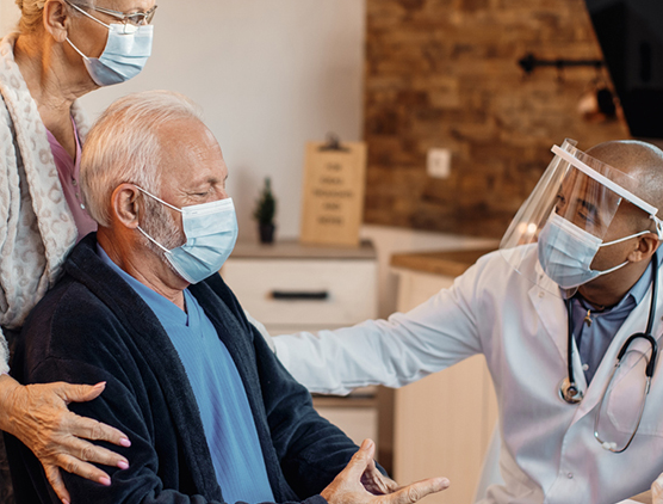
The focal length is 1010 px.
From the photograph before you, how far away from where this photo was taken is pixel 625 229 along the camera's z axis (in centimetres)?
175

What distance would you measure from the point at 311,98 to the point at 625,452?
2.70 meters

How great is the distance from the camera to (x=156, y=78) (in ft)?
12.2

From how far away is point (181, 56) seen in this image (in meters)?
3.78

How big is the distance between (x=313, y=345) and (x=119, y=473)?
0.68m

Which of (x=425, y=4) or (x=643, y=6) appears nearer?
(x=643, y=6)

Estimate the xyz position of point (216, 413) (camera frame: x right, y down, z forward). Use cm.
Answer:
(-18, 26, 159)

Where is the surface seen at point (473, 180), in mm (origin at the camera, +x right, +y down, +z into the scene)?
(560, -279, 3950)

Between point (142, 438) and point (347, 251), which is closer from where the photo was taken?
point (142, 438)

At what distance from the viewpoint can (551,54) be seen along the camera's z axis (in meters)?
3.62

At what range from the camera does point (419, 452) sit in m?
3.47

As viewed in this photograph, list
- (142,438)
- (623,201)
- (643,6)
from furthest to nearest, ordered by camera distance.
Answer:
(643,6)
(623,201)
(142,438)

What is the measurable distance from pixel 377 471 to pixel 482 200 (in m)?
2.39

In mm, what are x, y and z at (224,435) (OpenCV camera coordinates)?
(-168, 288, 1585)

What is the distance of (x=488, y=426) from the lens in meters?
3.16

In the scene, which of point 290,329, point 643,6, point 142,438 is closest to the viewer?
point 142,438

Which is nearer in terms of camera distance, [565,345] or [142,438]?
[142,438]

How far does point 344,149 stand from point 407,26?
67cm

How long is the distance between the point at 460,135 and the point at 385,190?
0.48 meters

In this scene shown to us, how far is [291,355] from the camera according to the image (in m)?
1.96

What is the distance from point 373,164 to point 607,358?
2.68 meters

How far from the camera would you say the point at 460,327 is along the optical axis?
2060mm

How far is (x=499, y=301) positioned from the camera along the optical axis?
198 cm
